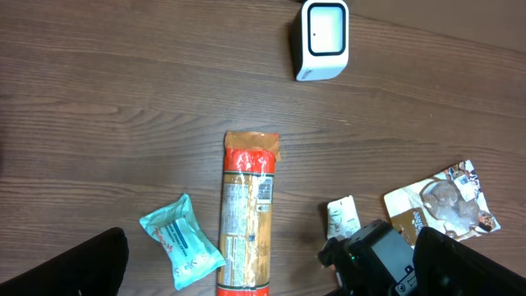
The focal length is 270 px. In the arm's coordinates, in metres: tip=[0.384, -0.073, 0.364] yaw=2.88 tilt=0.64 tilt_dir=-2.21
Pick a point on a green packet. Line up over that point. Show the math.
Green packet: at (170, 225)
Where the gripper would land: (205, 195)
Offset right in the picture: about -0.051 m
Offset up in the picture: about -0.044 m
Picture right, in the arm's axes = (cos(yaw), sin(yaw)) = (cos(2.88), sin(2.88)) = (-0.966, 0.259)
Picture up, in the arm's axes = (-sin(yaw), cos(yaw)) = (-0.259, -0.966)
Move = offset right * picture right + offset up * picture up = -0.051 * (-0.966, 0.259) + (-0.044) * (-0.259, -0.966) = (0.061, 0.029) m
Goal = tip + move = (0.384, -0.073) + (0.061, 0.029) = (0.445, -0.044) m
Length of the move = sqrt(0.061^2 + 0.029^2) = 0.068 m
Already lined up (within 0.02 m)? 0.068 >= 0.02, so no
